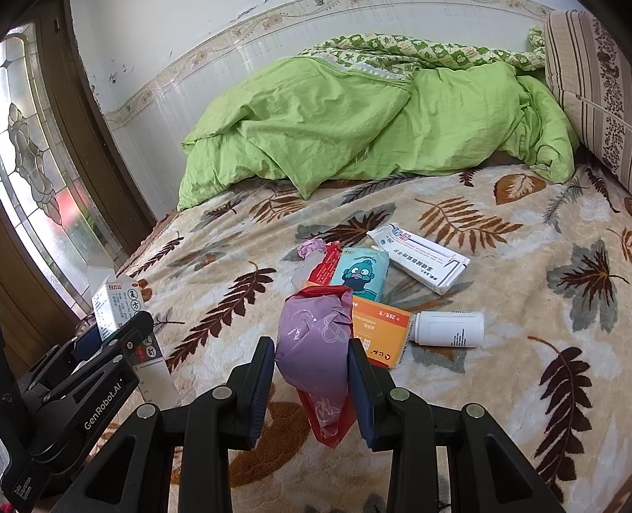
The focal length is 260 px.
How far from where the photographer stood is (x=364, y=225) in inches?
15.11

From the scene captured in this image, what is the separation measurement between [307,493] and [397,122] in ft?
2.001

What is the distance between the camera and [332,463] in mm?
140

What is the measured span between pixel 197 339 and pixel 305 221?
0.258m

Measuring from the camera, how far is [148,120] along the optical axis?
2.723ft

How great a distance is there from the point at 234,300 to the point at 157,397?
0.615 feet

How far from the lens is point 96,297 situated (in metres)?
0.152

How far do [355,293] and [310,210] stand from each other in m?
0.253

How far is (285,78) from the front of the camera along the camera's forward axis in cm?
49.8

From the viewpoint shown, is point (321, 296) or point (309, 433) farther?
point (309, 433)

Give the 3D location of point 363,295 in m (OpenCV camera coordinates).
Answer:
(0.045, 0.036, 0.239)

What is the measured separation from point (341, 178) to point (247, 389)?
51.3 centimetres

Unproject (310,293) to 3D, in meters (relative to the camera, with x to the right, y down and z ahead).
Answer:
(-0.003, 0.020, 0.139)

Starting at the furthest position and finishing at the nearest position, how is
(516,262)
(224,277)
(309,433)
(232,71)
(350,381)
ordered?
1. (232,71)
2. (224,277)
3. (516,262)
4. (309,433)
5. (350,381)

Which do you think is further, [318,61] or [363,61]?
[318,61]

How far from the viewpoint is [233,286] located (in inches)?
13.72

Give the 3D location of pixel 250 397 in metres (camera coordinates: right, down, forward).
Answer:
(-0.022, 0.046, 0.075)

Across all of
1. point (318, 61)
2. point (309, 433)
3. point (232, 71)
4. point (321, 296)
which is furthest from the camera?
point (232, 71)

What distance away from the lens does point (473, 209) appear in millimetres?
342

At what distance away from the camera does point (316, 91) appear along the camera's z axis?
18.88 inches

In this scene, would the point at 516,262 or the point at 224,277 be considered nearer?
the point at 516,262

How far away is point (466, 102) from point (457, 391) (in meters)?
0.549

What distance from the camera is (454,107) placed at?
428 mm
